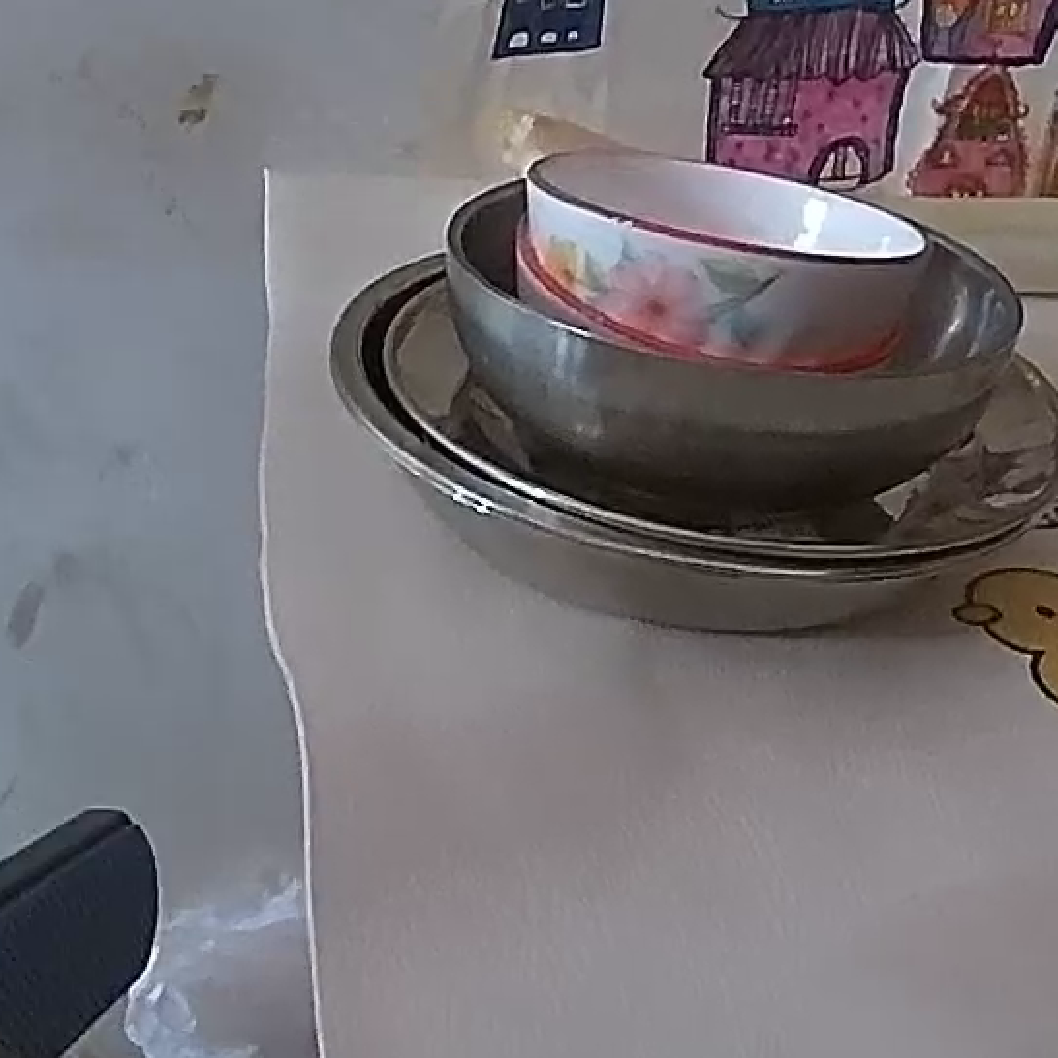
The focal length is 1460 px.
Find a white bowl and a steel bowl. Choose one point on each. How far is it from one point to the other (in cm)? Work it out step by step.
White bowl: at (665, 254), depth ≈ 27.2 cm
Steel bowl: at (686, 429), depth ≈ 27.8 cm
Offset in the image plane ≈ 3.3 cm
Depth offset = 27.8 - 27.2 = 0.6 cm
Distance = sqrt(offset in the image plane^2 + depth offset^2) = sqrt(3.3^2 + 0.6^2) = 3.4 cm
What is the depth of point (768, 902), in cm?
22.6
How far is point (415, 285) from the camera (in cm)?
35.0
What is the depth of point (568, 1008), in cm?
20.0
